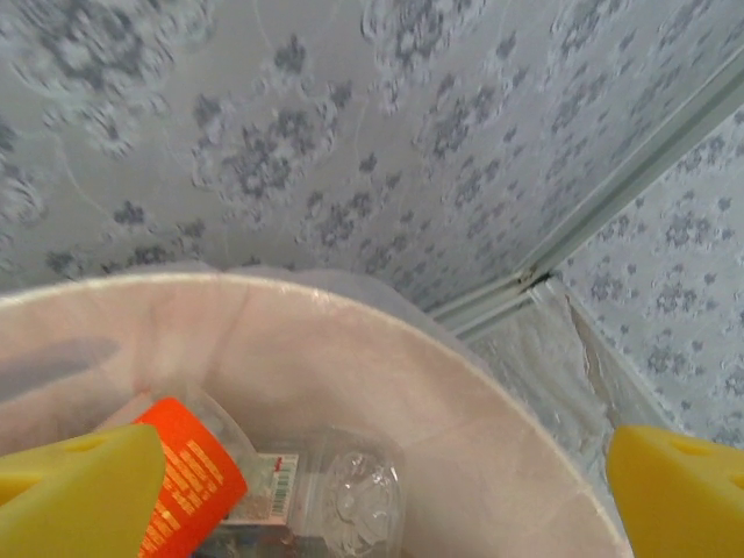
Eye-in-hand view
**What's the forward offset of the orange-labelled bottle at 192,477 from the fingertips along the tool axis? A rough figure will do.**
approximately 4 centimeters

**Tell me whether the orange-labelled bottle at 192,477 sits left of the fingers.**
yep

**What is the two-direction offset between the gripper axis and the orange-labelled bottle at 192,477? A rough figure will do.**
left 7 centimeters and down 6 centimeters

